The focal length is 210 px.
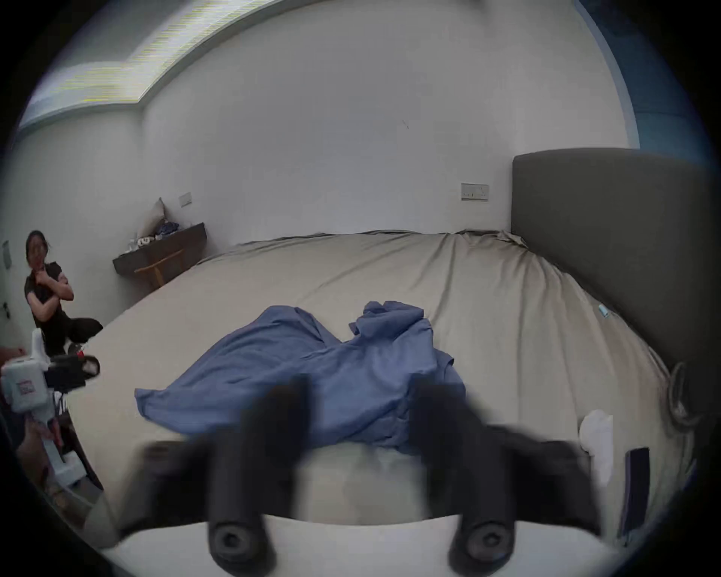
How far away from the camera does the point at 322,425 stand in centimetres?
24.0

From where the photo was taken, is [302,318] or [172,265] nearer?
[302,318]

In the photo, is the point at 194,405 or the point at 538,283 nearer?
the point at 194,405

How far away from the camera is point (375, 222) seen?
49.76 inches

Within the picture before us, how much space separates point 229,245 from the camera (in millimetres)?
1492

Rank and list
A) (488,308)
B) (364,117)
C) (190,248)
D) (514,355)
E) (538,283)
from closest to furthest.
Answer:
(514,355), (488,308), (538,283), (364,117), (190,248)

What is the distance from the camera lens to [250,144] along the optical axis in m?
1.10

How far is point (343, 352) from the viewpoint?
373 millimetres

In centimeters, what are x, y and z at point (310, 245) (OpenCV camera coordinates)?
(-27.8, -24.1, 114.8)

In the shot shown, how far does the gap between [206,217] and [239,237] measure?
38.5 centimetres

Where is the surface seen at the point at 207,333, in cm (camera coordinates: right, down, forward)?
(-40.8, 12.0, 47.0)

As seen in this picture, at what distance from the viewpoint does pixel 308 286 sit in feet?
2.22

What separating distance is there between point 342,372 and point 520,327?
1.316 feet

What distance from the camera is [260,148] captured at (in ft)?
3.67

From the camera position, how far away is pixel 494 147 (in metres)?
0.91

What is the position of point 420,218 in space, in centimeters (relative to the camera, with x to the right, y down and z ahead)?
(36.0, -42.3, 120.8)

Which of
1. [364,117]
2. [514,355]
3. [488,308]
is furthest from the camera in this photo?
[364,117]

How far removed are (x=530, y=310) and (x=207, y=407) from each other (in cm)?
74.3

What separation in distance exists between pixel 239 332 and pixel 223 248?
1409mm

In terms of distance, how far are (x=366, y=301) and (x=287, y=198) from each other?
1060 millimetres

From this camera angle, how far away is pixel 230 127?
41.00 inches

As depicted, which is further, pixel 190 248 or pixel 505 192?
pixel 190 248

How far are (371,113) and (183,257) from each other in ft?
5.56
